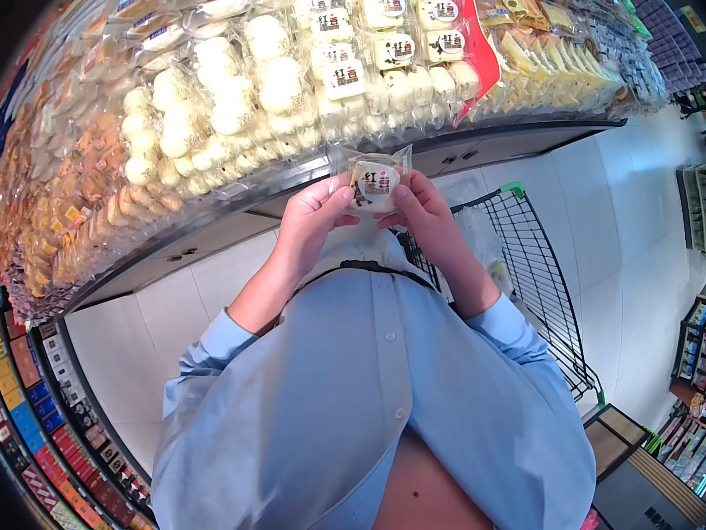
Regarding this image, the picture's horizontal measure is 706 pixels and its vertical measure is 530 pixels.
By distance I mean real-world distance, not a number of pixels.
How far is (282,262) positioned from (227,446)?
0.705 ft

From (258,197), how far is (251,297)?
46.4 centimetres

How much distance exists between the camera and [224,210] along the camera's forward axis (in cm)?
73.2

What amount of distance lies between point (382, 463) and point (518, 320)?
12.38 inches

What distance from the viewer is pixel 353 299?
0.32 m

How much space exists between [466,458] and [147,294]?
2.09 meters

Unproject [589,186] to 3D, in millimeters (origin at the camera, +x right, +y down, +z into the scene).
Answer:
(1653, -585, 1320)

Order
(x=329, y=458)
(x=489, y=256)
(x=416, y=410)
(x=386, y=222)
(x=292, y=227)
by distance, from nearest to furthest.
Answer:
(x=329, y=458) → (x=416, y=410) → (x=292, y=227) → (x=386, y=222) → (x=489, y=256)

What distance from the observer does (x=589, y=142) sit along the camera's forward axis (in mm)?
1308

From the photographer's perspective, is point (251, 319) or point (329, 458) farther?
point (251, 319)

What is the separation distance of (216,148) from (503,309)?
0.53 m

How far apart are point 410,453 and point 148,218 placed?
64.9 centimetres

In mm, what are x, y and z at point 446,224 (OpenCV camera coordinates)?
(115, -51, 321)

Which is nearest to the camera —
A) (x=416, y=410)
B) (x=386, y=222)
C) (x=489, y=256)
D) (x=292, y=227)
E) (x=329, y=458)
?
(x=329, y=458)

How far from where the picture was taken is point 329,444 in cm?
17.3

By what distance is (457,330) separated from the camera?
0.29m

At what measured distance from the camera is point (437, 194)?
13.12 inches

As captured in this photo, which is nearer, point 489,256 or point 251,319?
point 251,319

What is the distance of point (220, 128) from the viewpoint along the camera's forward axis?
1.152 ft

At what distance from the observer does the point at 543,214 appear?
4.622ft

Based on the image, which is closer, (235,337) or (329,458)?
(329,458)

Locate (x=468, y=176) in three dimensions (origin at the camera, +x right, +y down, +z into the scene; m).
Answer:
(0.626, -0.494, 1.350)

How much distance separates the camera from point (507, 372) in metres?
0.24
